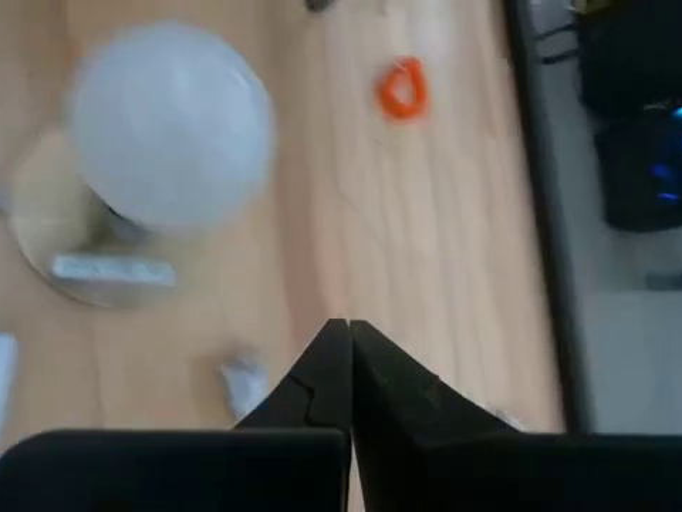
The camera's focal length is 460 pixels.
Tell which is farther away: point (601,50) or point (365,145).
point (601,50)
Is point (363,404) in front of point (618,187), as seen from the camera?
Yes.
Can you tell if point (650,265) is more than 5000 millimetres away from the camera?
No.
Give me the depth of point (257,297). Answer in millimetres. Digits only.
277
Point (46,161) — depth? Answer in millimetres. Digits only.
212
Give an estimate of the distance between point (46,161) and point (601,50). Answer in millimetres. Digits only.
2503
